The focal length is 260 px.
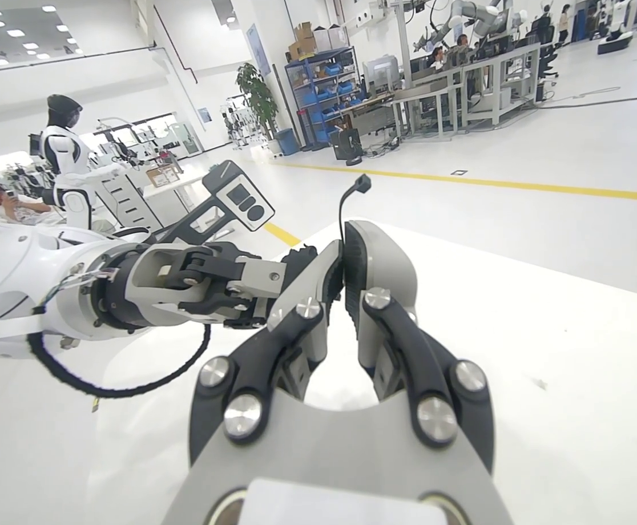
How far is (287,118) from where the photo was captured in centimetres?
458.3

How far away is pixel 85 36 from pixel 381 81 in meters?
5.862

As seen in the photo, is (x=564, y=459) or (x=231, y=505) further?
(x=564, y=459)

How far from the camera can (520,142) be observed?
229.8cm

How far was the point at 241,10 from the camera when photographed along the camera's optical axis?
3.759 meters

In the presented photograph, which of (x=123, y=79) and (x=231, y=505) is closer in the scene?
(x=231, y=505)

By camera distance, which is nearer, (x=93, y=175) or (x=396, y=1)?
(x=93, y=175)

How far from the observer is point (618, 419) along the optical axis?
0.691 feet

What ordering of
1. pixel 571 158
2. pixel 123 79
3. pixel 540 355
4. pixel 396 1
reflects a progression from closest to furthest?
pixel 540 355
pixel 571 158
pixel 396 1
pixel 123 79

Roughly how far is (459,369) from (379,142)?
4.203 m

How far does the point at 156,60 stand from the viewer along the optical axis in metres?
5.426

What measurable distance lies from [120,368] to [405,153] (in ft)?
11.277

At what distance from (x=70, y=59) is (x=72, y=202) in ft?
16.042

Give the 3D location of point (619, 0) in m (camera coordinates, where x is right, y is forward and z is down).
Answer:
(4.707, 3.090, -4.105)

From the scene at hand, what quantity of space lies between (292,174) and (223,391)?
4.033 meters

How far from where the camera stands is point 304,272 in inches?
4.13

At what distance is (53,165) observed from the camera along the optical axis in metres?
2.147

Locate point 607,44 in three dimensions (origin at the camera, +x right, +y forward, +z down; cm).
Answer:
(478.0, 339.2, -359.7)

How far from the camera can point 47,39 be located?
470.4cm

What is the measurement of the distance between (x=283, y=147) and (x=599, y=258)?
4.901 meters

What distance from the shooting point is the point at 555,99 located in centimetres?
297.4

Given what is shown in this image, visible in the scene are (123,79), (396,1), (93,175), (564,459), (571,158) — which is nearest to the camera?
(564,459)

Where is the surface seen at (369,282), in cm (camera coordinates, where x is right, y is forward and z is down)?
(2.0, 9.9, 0.7)
